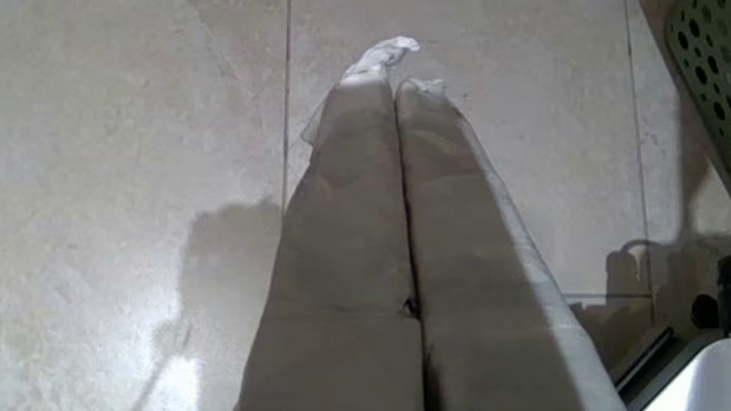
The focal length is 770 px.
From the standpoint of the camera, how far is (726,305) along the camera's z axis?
1.685 feet

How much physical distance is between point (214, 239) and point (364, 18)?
25.4 cm

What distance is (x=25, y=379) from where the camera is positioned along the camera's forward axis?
2.163 feet

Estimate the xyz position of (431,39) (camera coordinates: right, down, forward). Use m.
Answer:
(0.063, -0.161, 0.739)

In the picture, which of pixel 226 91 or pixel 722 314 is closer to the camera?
pixel 722 314

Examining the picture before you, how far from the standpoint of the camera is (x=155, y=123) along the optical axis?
2.312ft

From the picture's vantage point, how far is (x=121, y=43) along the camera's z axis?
2.340ft

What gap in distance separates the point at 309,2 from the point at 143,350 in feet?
1.166

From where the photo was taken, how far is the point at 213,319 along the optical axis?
2.241ft

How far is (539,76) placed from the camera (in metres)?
0.739

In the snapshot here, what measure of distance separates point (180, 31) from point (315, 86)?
5.55 inches

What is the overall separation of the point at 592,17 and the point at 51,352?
587 mm

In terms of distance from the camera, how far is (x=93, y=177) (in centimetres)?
69.1

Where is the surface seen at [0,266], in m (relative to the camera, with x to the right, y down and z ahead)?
(-0.322, 0.053, 0.672)

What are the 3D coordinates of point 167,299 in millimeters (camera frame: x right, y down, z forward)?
(-174, 81, 681)

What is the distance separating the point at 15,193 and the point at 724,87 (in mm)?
629

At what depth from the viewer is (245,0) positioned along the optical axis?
28.81 inches

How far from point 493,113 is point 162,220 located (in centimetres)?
32.1

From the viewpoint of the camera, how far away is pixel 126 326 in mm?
674
